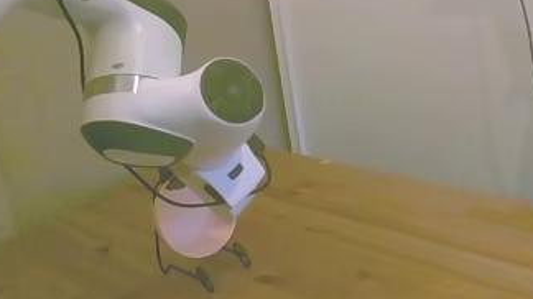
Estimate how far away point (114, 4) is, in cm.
64.3
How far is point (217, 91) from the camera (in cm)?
62.0
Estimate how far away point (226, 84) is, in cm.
62.8
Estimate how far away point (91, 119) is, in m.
0.62
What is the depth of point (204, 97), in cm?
61.3
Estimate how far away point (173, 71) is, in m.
0.66
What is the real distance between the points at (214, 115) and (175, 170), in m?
0.16
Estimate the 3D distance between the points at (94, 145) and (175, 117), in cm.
8.6
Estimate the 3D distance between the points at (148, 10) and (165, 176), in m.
0.30
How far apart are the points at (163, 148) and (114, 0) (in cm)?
15.5
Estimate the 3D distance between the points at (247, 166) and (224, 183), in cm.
3.5
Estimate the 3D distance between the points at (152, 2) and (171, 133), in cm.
14.1
